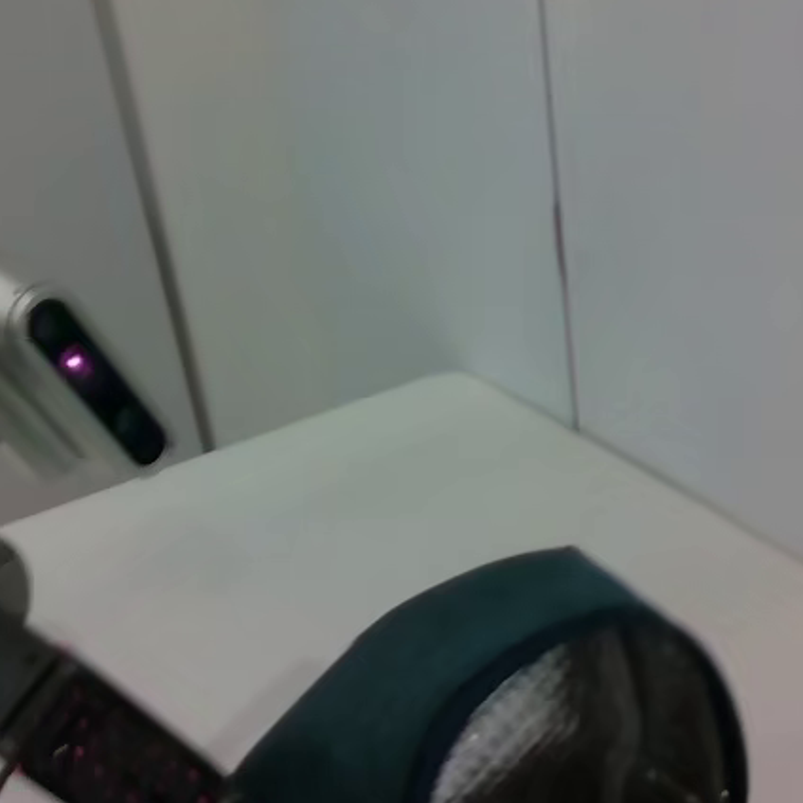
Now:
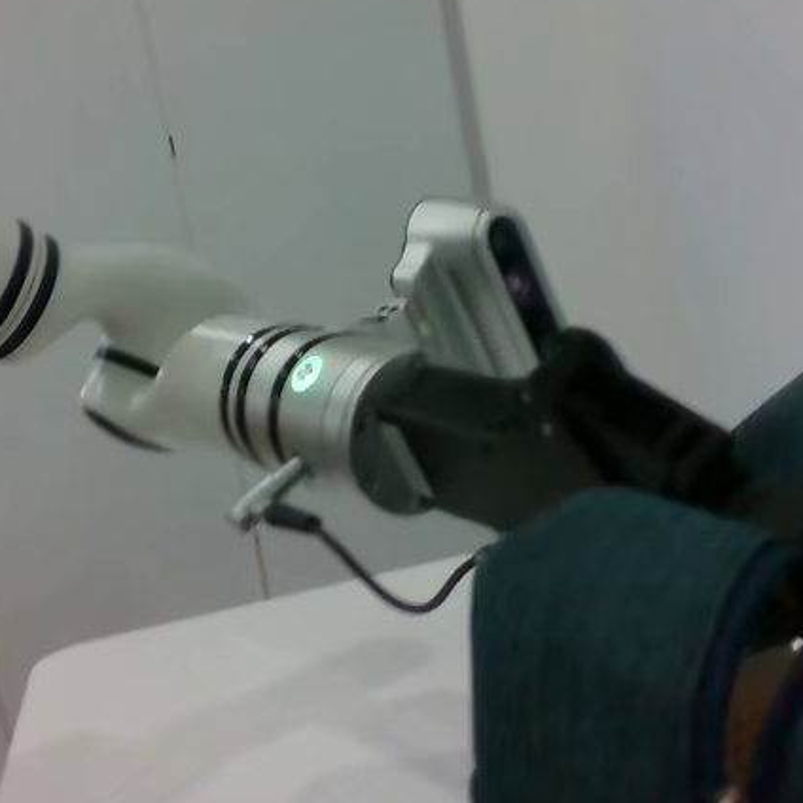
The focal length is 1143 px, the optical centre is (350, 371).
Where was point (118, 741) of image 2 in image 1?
out of view
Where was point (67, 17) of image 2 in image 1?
out of view
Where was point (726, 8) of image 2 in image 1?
out of view
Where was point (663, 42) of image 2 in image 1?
out of view
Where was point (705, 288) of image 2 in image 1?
[325, 168]
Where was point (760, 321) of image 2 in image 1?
[376, 215]
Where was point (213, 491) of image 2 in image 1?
out of view
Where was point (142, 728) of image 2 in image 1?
out of view
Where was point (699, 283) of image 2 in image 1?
[320, 161]
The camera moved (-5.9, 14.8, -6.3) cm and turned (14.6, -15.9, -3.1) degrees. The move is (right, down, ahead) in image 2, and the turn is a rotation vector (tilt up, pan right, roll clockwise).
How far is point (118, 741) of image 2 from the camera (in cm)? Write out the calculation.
In image 1: out of view, so can't triangulate
Depth ~ 60.1 cm
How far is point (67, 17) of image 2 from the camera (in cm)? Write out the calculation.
In image 1: out of view, so can't triangulate
Depth ~ 146.2 cm
